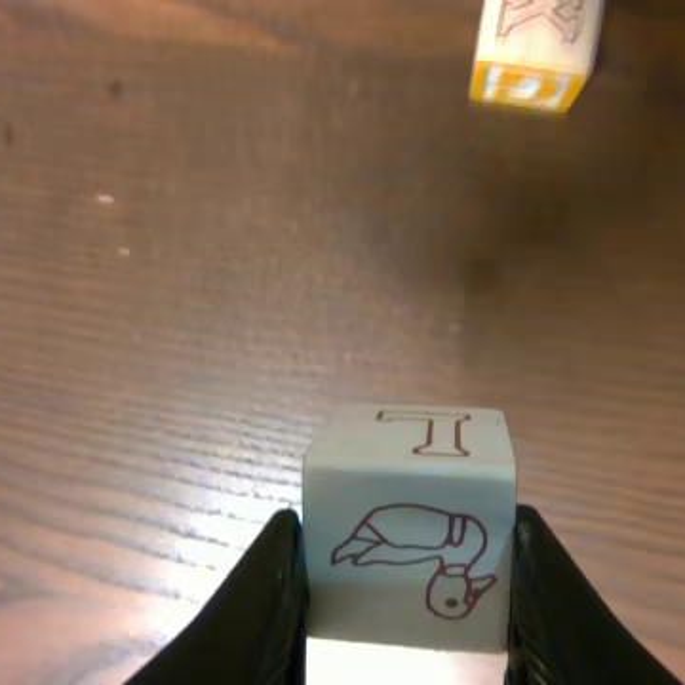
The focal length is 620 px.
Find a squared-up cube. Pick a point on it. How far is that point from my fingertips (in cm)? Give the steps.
Where the fingertips would meet: pixel (396, 566), depth: about 9.5 cm
Squared-up cube: pixel (410, 478), depth: about 8.7 cm
Ahead = object depth - fingertip depth = 8.7 - 9.5 = -0.8 cm
Right of the fingertips: about 0.2 cm
Down from the fingertips: about -1.5 cm
Distance = sqrt(ahead^2 + right^2 + down^2) = sqrt((-0.8)^2 + 0.2^2 + (-1.5)^2) = 1.7 cm
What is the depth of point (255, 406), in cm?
19.3
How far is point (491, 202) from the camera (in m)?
0.188
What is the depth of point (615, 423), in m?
0.187
